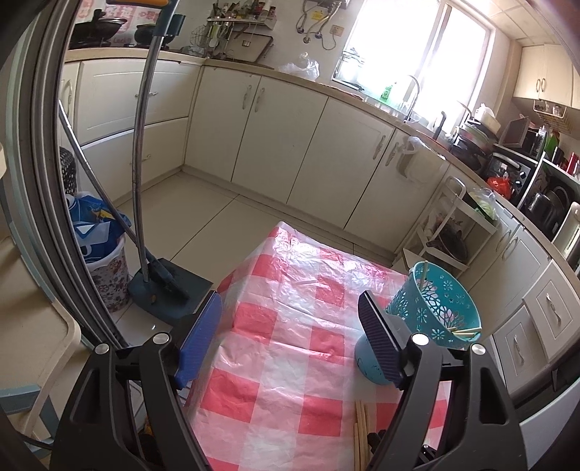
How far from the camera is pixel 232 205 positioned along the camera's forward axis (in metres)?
1.27

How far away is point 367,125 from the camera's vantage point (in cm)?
97.4

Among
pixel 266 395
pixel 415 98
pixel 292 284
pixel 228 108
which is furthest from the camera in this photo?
pixel 415 98

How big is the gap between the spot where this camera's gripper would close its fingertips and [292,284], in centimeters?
24.0

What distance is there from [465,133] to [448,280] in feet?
4.72

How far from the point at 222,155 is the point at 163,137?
1.242ft

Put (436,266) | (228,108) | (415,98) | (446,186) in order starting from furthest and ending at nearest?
(415,98)
(228,108)
(446,186)
(436,266)

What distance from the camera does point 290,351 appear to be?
269 mm

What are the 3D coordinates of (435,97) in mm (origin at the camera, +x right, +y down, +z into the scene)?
(1147, -1075, 1208)

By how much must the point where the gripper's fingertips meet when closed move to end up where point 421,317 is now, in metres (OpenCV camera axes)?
(0.141, 0.052, 0.065)

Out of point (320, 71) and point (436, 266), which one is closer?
point (436, 266)

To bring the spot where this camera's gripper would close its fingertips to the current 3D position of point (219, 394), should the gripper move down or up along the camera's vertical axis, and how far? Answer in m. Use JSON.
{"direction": "down", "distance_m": 0.141}

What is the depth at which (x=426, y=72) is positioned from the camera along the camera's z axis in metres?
1.12

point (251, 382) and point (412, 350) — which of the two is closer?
point (412, 350)

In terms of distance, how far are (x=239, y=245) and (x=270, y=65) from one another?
1.34 metres

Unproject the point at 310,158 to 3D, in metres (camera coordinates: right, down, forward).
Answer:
(0.116, -0.412, 1.144)

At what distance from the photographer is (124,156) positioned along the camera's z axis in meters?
0.78

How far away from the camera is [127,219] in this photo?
0.52 meters

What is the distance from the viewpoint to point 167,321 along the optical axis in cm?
59.9

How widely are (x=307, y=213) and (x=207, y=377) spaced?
3.869ft

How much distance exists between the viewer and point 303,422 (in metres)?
0.19

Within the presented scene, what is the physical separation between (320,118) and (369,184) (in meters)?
0.44

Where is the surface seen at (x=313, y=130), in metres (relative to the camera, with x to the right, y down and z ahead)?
(0.127, -0.541, 1.056)

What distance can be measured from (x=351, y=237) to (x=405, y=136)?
0.69 m

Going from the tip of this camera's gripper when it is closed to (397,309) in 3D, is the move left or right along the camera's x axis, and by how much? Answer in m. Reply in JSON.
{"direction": "right", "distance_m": 0.132}

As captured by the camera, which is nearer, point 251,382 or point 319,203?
point 251,382

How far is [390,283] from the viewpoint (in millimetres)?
458
